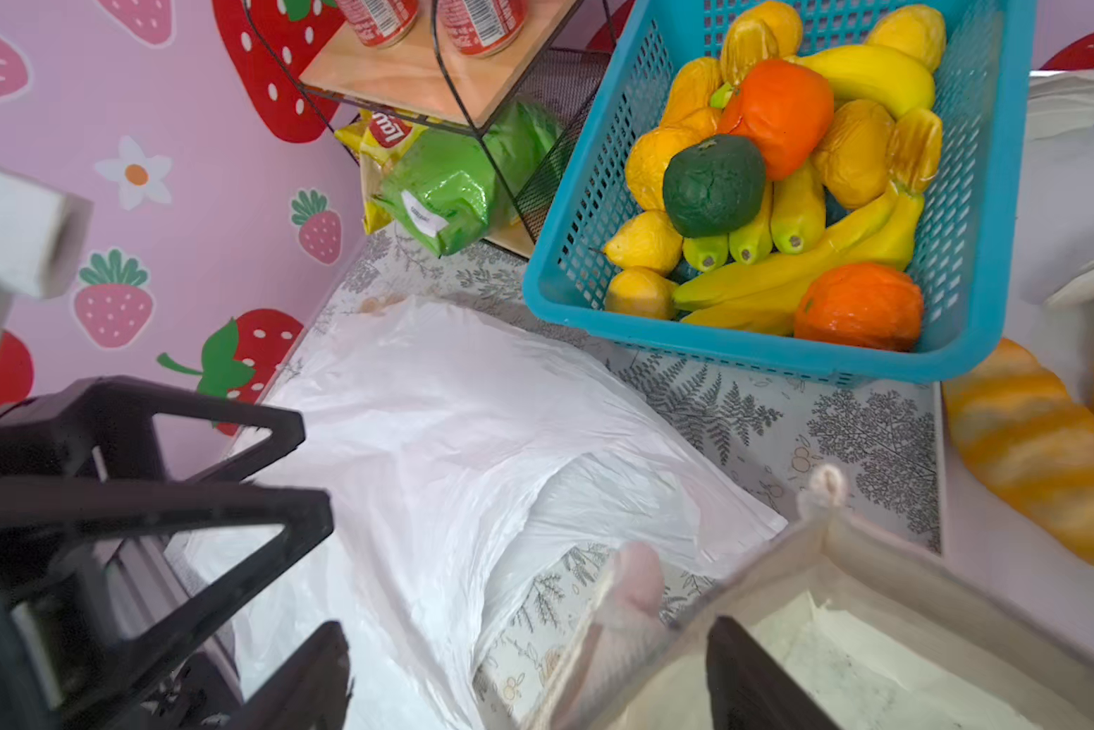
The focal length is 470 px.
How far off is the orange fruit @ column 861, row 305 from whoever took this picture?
Somewhere near 27.1 cm.

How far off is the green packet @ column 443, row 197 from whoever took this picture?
Somewhere near 41.3 cm.

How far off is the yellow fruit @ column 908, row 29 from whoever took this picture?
Somewhere near 35.2 cm.

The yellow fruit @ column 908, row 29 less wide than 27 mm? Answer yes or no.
No.

